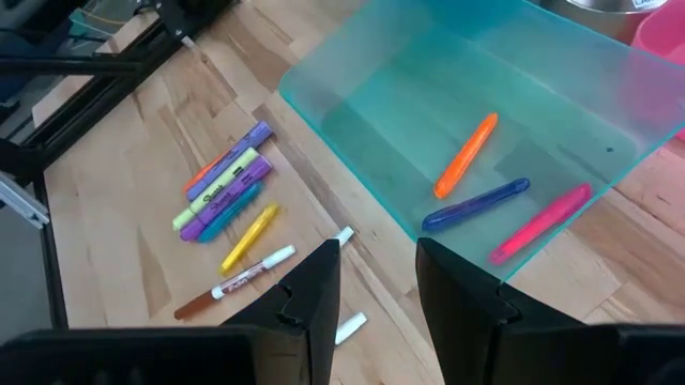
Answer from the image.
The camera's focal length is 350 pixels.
Tell me the distance from the viewpoint to the blue marker at (453, 214). Tell me briefly.
Approximately 27.5 centimetres.
Before grasping the teal bin at (429, 63), what lateral and vertical alignment move is needed? Answer in a sentence.
Shift it 7.0 centimetres right and 5.5 centimetres up.
How long is a straight line from the fingertips to the orange marker at (455, 170)? Answer in a sentence.
I'd put it at 19.8 centimetres.
How far must the arm move sideways so the gripper is aligned with the blue marker at (453, 214)? Tell me briefly.
Just about 7.2 centimetres right.
